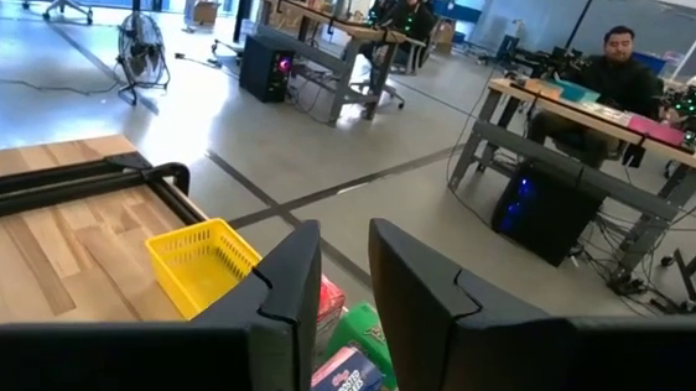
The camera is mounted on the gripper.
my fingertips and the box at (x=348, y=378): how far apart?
25.1 cm.
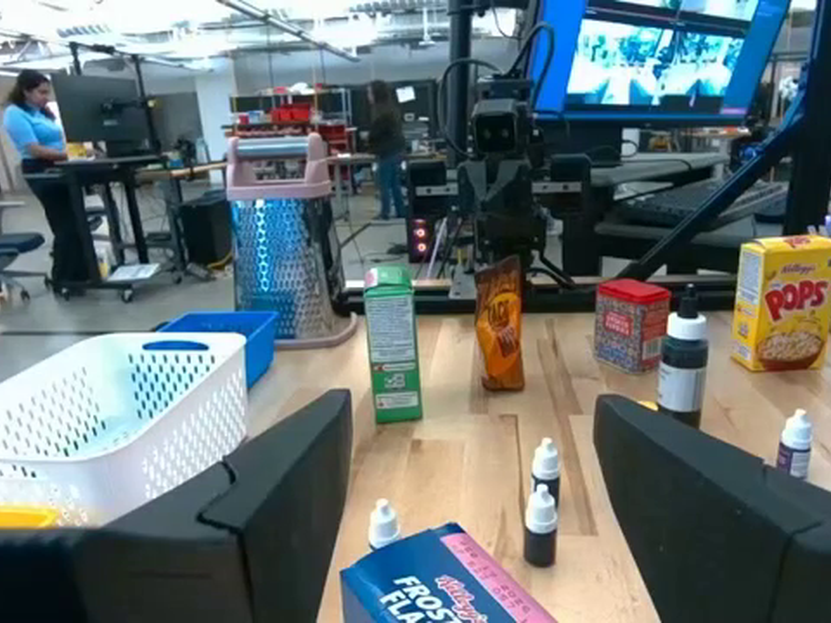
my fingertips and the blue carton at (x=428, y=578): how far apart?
7.6 cm.
